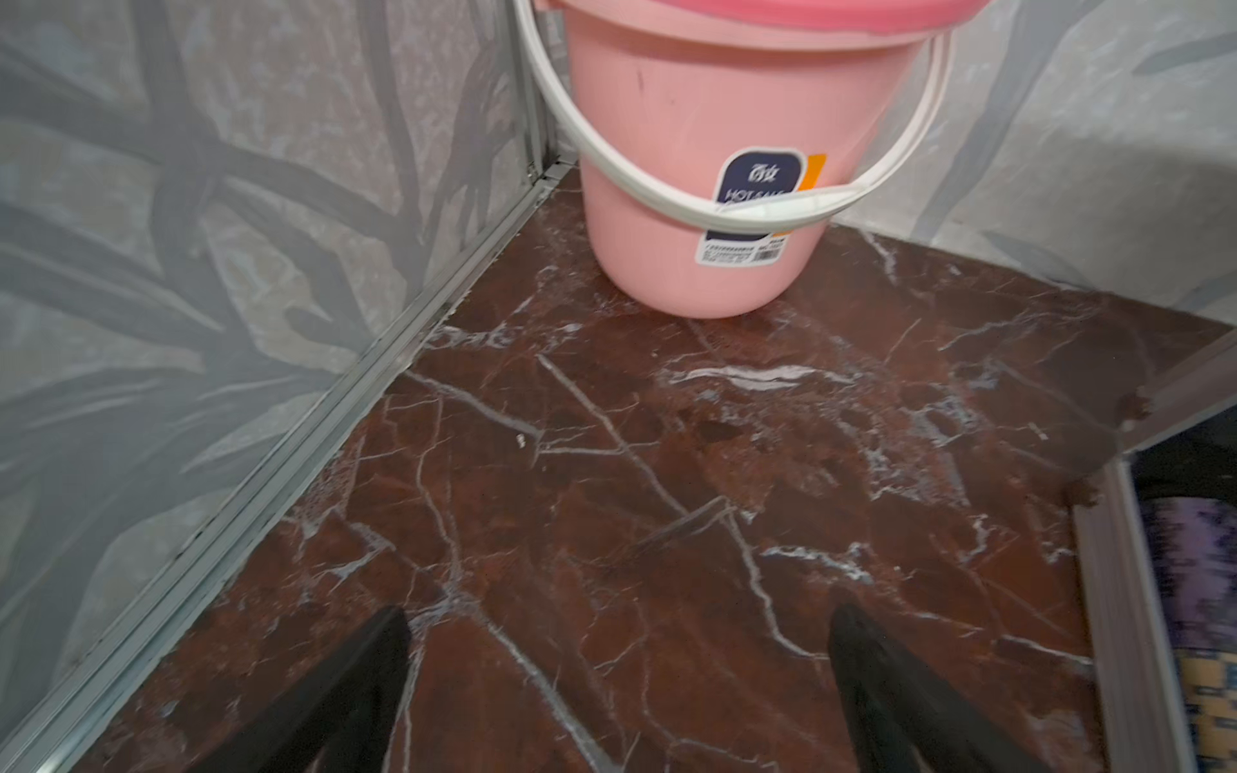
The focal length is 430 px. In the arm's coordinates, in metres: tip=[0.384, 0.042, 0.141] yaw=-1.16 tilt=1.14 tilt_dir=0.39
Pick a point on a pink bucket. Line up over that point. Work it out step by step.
Pink bucket: at (723, 122)
Spot straight below the gripper: (603, 690)
Error right in the image ≈ 0.046 m
Error up in the image ≈ 0.186 m
Image right, in the arm's axes = (cos(yaw), sin(yaw)) = (cos(-1.16), sin(-1.16)) = (0.399, -0.917)
Image up, in the arm's axes = (-sin(yaw), cos(yaw)) = (0.917, 0.399)
Move = error right × image right + error up × image up = 0.046 × (0.399, -0.917) + 0.186 × (0.917, 0.399) = (0.189, 0.032) m
Goal = tip + move = (0.384, 0.042) + (0.189, 0.032) = (0.573, 0.074) m
Distance to move = √(0.189² + 0.032²) = 0.192 m
Lined up to begin with (within 0.02 m)? 0.192 ≥ 0.02, so no
